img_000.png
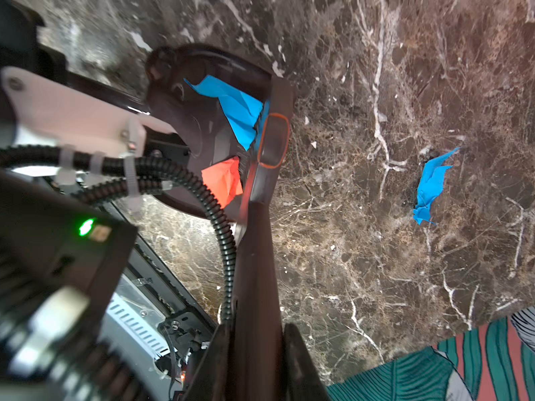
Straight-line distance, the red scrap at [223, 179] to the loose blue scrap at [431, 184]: 27 cm.
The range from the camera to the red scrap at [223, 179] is 27 cm.
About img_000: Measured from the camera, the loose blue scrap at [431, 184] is 31 cm away.
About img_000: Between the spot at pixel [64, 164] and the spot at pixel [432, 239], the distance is 44 cm.
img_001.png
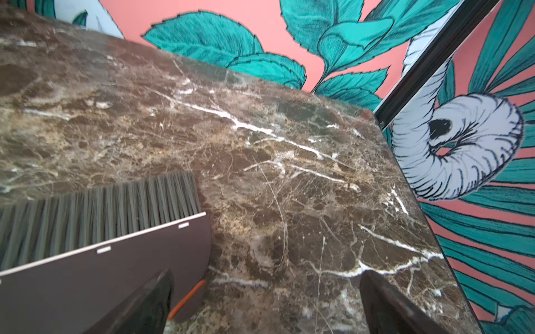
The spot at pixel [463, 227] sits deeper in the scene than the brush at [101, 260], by 13 cm.
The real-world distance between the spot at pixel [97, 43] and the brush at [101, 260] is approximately 34 cm.
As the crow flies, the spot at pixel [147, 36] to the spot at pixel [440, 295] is 59 cm.
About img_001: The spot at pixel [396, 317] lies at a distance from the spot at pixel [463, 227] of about 33 cm.
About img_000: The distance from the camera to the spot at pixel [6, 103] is 10 cm.
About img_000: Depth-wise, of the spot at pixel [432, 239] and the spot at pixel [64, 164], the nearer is the spot at pixel [64, 164].
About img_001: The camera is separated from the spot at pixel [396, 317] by 7 cm.
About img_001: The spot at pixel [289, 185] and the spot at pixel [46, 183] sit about 24 cm from each other.
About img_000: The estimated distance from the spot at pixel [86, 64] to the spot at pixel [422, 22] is 34 cm.
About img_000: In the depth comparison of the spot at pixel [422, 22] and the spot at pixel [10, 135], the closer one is the spot at pixel [10, 135].
